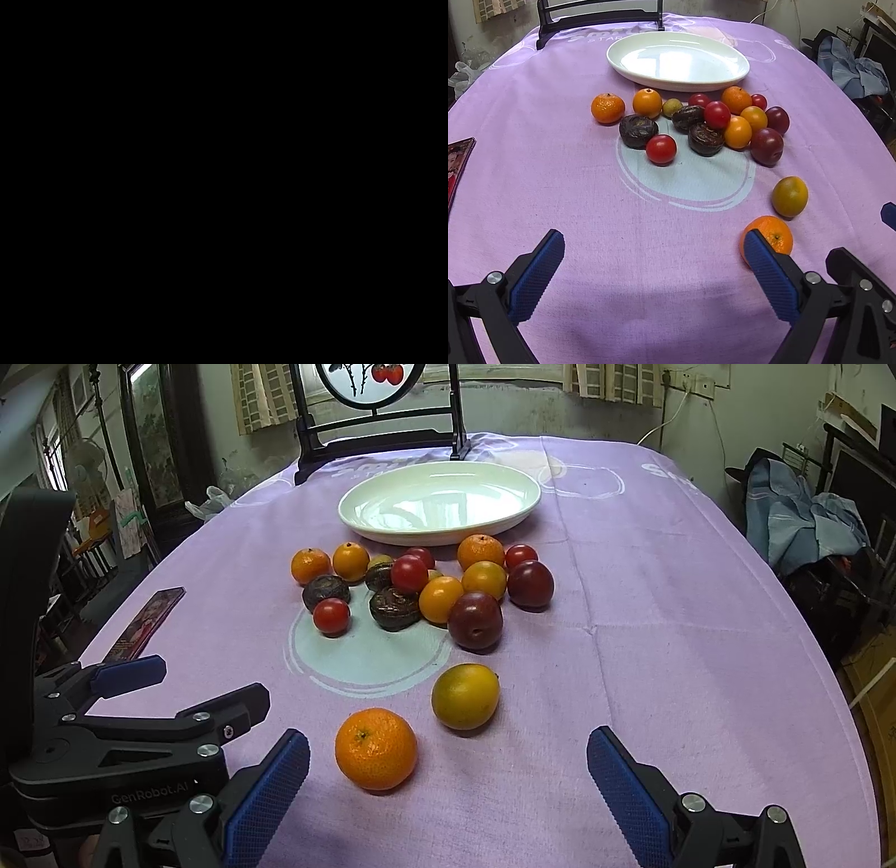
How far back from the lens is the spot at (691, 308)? approximately 14.9 centimetres
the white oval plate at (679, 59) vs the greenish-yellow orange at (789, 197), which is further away the white oval plate
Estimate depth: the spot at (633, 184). approximately 21.3 centimetres
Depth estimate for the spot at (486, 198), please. approximately 18.2 centimetres
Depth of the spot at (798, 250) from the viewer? approximately 18.0 centimetres
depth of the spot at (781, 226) approximately 15.8 centimetres
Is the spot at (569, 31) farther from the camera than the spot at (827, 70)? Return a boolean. false
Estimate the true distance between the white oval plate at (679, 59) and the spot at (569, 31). approximately 41.3 centimetres
